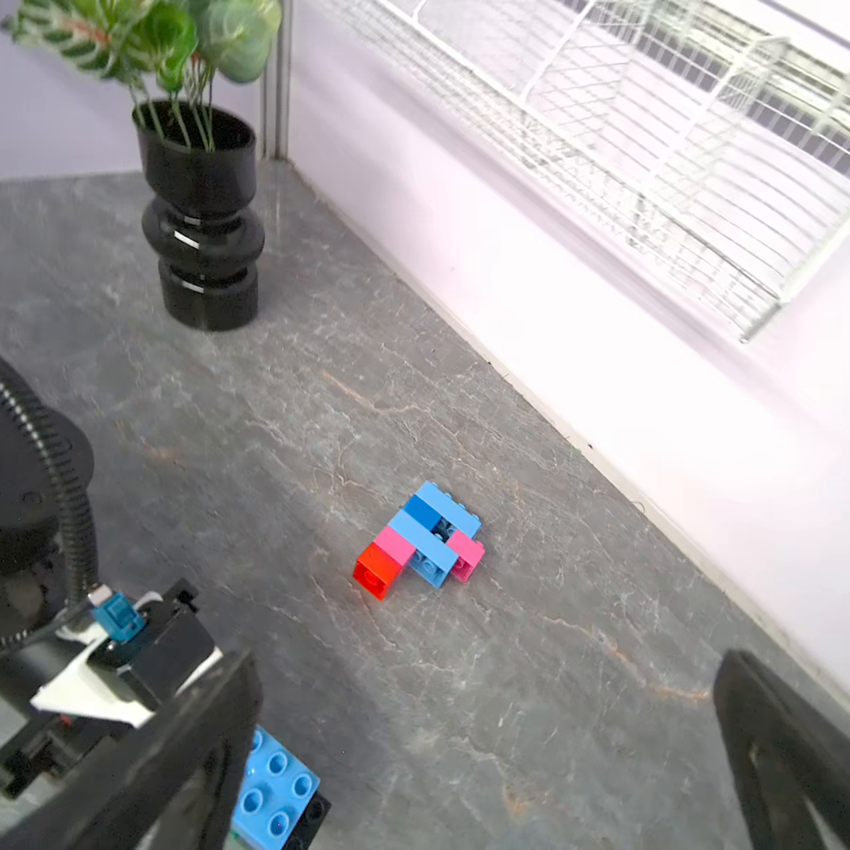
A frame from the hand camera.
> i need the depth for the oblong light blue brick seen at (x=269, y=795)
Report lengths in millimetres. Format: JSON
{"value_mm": 223}
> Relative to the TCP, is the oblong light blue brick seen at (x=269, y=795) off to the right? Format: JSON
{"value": false}
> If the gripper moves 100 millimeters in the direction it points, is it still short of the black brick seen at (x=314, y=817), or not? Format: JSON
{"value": false}
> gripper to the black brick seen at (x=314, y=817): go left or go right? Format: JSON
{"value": "left"}
